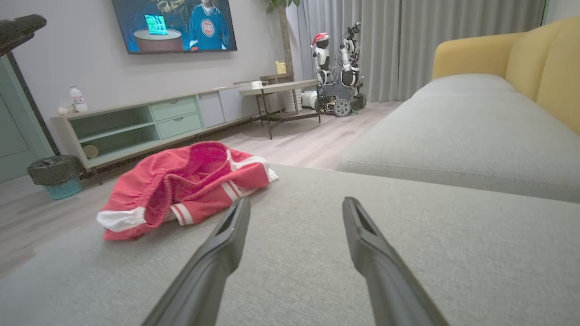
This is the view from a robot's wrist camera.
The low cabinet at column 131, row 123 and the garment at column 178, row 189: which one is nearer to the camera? The garment
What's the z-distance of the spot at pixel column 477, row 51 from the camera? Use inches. 82.9 inches
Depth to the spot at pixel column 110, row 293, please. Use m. 0.232 meters
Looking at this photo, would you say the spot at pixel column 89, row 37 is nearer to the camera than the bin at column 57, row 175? No
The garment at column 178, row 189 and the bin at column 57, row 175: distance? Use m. 1.718 meters
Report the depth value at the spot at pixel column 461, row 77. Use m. 1.916 meters
